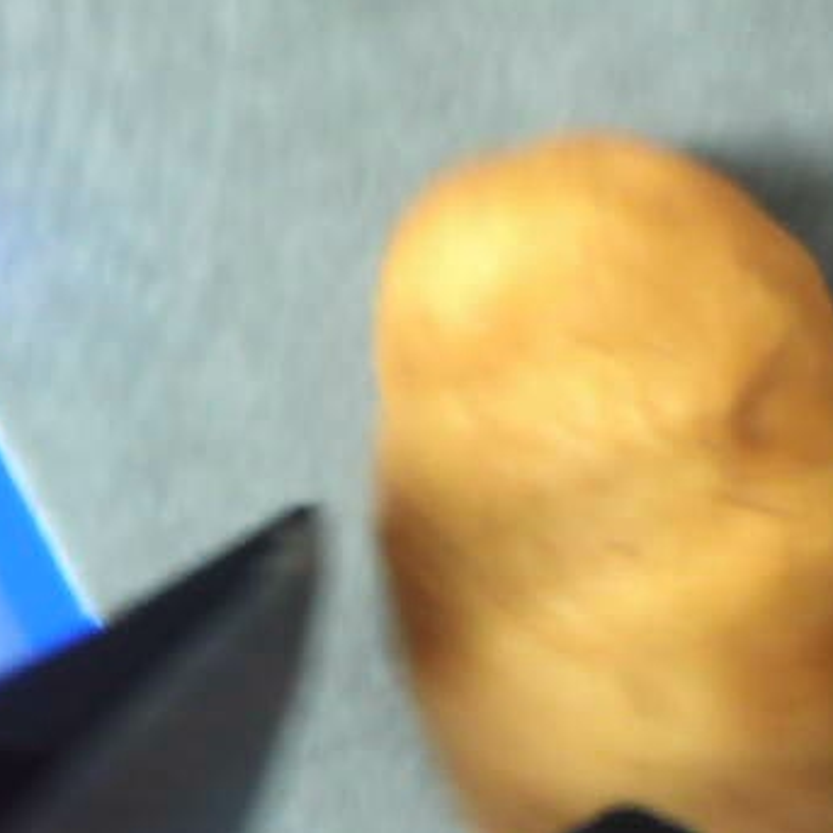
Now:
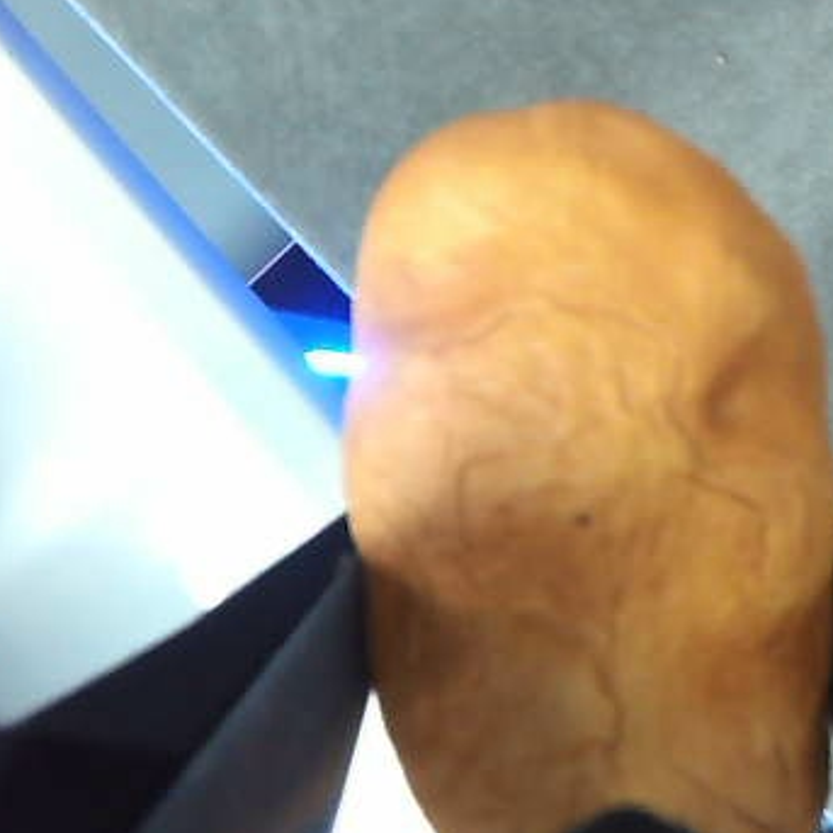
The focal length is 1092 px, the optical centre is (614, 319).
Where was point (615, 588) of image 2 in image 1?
moved
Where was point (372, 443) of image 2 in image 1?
moved
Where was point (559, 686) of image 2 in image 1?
moved
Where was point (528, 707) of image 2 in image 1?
moved
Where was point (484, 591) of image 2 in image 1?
moved
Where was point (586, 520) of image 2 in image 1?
moved
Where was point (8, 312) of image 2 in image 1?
out of view
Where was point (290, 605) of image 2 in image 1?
on the gripper
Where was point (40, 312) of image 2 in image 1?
out of view
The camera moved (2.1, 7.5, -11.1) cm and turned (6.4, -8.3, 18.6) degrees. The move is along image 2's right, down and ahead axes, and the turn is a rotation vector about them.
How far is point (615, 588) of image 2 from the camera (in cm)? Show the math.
Same point in image 1: it moved, so can't triangulate
Depth by eye ≈ 9.9 cm
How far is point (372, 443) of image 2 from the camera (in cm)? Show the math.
Same point in image 1: it moved, so can't triangulate
Depth by eye ≈ 10.5 cm
